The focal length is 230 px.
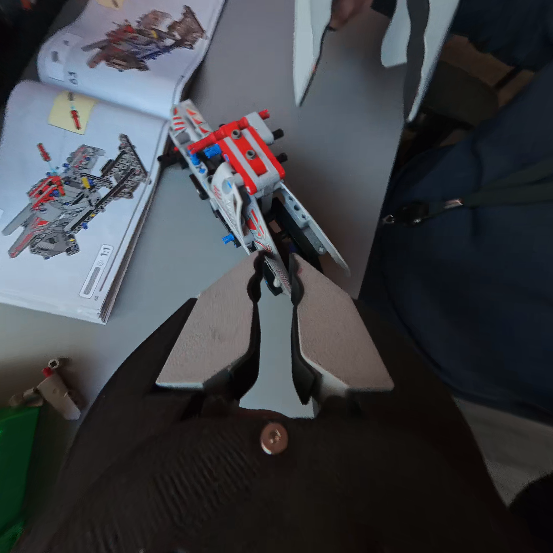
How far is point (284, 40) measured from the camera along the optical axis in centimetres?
26.9

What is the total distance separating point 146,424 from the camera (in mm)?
56

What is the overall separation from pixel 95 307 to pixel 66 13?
0.306 meters

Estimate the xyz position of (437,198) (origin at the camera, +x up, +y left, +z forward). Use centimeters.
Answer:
(9.3, -19.2, 27.7)

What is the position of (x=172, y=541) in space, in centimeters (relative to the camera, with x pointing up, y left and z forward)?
(-4.3, 1.7, 3.8)

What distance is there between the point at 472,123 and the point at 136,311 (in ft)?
1.859

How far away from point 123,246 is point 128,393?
0.576ft

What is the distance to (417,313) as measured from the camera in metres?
0.284

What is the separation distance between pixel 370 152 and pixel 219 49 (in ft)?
0.662

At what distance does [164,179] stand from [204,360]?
0.209 metres

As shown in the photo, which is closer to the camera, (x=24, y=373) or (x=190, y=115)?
(x=190, y=115)

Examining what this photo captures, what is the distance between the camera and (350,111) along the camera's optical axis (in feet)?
0.867

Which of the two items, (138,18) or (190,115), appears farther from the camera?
(138,18)

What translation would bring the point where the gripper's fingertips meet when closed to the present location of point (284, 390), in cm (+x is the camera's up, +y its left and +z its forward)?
(-11.5, -0.7, 5.0)

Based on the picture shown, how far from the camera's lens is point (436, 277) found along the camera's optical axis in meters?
0.259

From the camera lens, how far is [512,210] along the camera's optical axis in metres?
0.215

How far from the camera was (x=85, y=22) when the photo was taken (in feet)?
0.775

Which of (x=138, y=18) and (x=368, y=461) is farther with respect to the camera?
(x=138, y=18)

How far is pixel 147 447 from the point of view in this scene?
1.90 inches

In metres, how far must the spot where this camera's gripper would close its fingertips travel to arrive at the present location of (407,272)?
0.211

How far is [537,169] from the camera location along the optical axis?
0.686 feet

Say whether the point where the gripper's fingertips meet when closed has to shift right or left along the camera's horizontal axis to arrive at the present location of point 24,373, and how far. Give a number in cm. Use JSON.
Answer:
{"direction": "left", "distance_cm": 19.3}

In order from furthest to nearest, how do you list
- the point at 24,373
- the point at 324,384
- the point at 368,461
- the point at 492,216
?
the point at 492,216
the point at 24,373
the point at 324,384
the point at 368,461

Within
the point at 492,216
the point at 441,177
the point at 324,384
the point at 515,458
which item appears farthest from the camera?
the point at 515,458

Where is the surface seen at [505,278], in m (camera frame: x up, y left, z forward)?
(-0.001, -0.207, 0.210)

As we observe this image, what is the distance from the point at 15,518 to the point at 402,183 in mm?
481

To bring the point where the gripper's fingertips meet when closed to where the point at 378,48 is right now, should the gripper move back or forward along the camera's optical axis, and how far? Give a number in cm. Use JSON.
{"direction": "forward", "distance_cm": 13.4}
